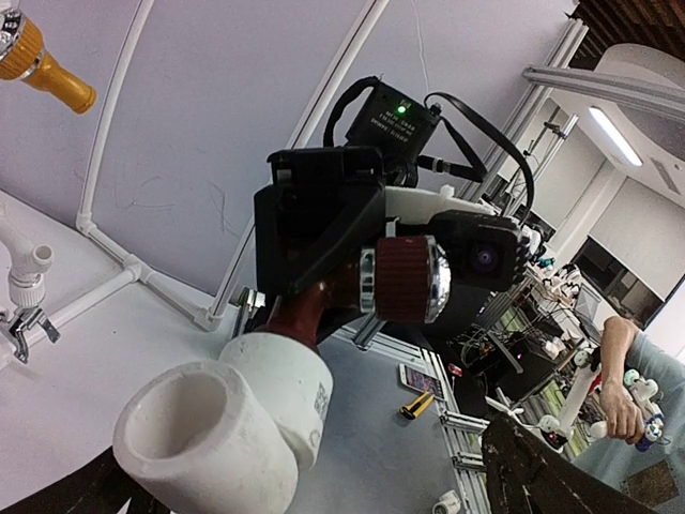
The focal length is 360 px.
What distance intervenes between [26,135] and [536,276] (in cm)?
302.6

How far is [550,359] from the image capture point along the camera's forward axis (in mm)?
2337

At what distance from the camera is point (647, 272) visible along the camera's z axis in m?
3.390

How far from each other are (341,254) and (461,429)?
82.0cm

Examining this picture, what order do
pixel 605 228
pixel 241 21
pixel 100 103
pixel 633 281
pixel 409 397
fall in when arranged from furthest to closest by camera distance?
pixel 605 228, pixel 633 281, pixel 409 397, pixel 100 103, pixel 241 21

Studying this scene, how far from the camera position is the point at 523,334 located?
259.0 centimetres

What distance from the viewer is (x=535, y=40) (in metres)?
0.554

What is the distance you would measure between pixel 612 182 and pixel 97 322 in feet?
19.491

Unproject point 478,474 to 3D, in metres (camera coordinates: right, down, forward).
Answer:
(0.330, 0.508, 0.675)

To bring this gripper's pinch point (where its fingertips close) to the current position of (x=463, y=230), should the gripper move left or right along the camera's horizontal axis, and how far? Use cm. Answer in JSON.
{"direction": "right", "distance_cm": 6.5}

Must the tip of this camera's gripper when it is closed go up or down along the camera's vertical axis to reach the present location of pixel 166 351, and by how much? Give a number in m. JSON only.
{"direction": "down", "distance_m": 0.125}

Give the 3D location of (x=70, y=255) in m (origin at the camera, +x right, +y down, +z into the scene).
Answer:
(-0.536, 0.009, 0.610)

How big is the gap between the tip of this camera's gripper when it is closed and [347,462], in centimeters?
57.3

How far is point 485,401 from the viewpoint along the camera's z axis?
146.2 cm

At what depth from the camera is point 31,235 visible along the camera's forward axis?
578mm

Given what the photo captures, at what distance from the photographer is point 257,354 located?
0.096 meters

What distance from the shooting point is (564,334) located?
112.10 inches

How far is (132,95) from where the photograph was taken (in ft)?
1.881

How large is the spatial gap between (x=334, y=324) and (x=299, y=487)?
47.4cm

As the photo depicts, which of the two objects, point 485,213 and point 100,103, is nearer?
point 485,213

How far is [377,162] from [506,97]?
583 millimetres

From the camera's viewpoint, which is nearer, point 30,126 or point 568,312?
point 30,126

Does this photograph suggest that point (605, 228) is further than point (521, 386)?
Yes

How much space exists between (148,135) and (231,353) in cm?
66.0

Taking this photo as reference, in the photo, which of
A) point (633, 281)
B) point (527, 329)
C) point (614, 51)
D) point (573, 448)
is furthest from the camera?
point (633, 281)

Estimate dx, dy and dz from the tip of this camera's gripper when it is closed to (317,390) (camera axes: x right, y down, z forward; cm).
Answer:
(-0.5, -1.4, 0.1)

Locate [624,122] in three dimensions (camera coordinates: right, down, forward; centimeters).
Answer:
(311.5, -137.0, 286.9)
